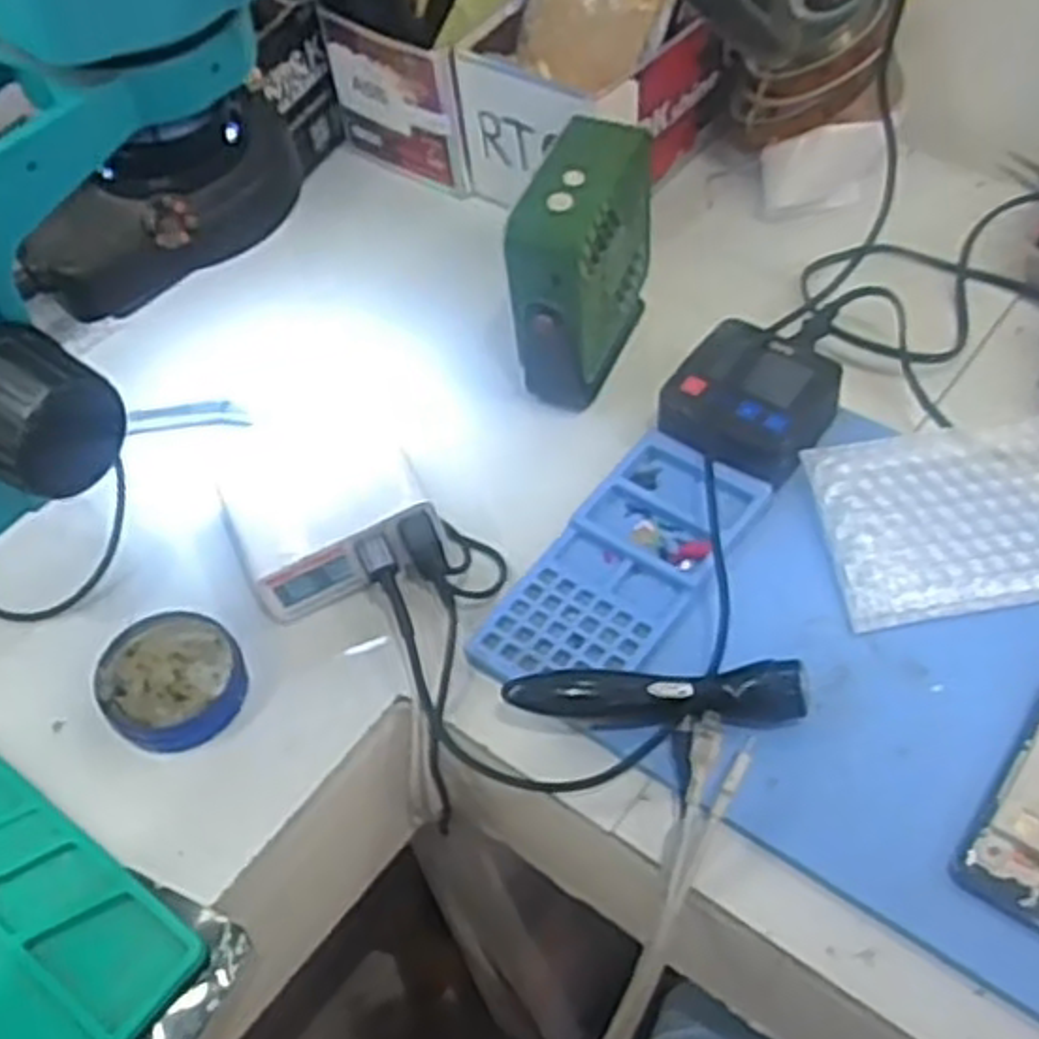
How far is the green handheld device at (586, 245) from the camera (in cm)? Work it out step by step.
Edges: (580, 115), (573, 412)
Physical span ≈ 15.0 cm
Span in pixels = √((580 - 573)² + (412 - 115)²) = 297 px
Focal length ≈ 1100 px
Depth = focal length × physical span / span in pixels = 1100 × 15.0 / 297 = 55.6 cm
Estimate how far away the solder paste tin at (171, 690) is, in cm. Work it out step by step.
Edges: (93, 681), (249, 681)
Physical span ≈ 7.0 cm
Span in pixels = 249 - 93 = 156 px
Depth = focal length × physical span / span in pixels = 1100 × 7.0 / 156 = 49.4 cm
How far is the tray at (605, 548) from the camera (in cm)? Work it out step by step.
Edges: (686, 449), (498, 683)
Physical span ≈ 13.9 cm
Span in pixels = √((686 - 498)² + (683 - 449)²) = 300 px
Depth = focal length × physical span / span in pixels = 1100 × 13.9 / 300 = 51.0 cm
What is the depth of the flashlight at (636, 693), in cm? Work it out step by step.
Edges: (502, 697), (806, 693)
Physical span ≈ 12.8 cm
Span in pixels = √((806 - 502)² + (697 - 693)²) = 304 px
Depth = focal length × physical span / span in pixels = 1100 × 12.8 / 304 = 46.3 cm
